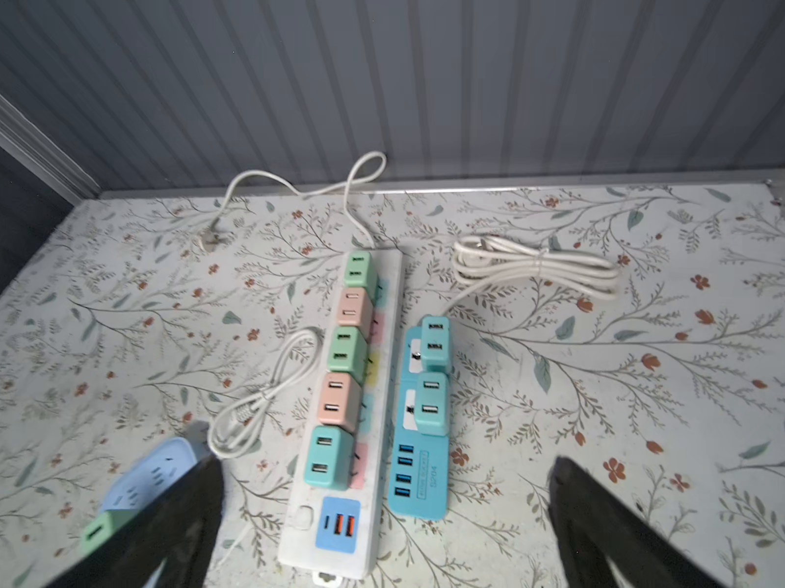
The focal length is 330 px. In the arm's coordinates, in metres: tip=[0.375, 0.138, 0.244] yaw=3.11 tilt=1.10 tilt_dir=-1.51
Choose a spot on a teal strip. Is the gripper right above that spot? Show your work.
Teal strip: pixel (420, 478)
Going straight down, the gripper lands at: (430, 515)
Error right in the picture: about -0.007 m
Error up in the picture: about 0.024 m
Picture right, in the arm's axes = (cos(yaw), sin(yaw)) = (cos(3.11), sin(3.11)) = (-1.000, 0.032)
Picture up, in the arm's axes = (-sin(yaw), cos(yaw)) = (-0.032, -1.000)
Move = error right * picture right + error up * picture up = -0.007 * (-1.000, 0.032) + 0.024 * (-0.032, -1.000) = (0.006, -0.024) m
New position = tip + move = (0.375, 0.138) + (0.006, -0.024) = (0.381, 0.114) m
Length of the move = sqrt(0.006^2 + (-0.024)^2) = 0.025 m
Lined up (within 0.02 m)? 0.025 >= 0.02, so no
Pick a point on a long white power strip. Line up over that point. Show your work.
Long white power strip: pixel (297, 540)
Going straight down, the gripper lands at: (430, 515)
Error right in the picture: about -0.110 m
Error up in the picture: about -0.014 m
Picture right, in the arm's axes = (cos(yaw), sin(yaw)) = (cos(3.11), sin(3.11)) = (-1.000, 0.032)
Picture up, in the arm's axes = (-sin(yaw), cos(yaw)) = (-0.032, -1.000)
Move = error right * picture right + error up * picture up = -0.110 * (-1.000, 0.032) + (-0.014) * (-0.032, -1.000) = (0.110, 0.010) m
New position = tip + move = (0.375, 0.138) + (0.110, 0.010) = (0.485, 0.148) m
Length of the move = sqrt(0.110^2 + 0.010^2) = 0.110 m
Lined up before moving (within 0.02 m)? 0.110 >= 0.02, so no
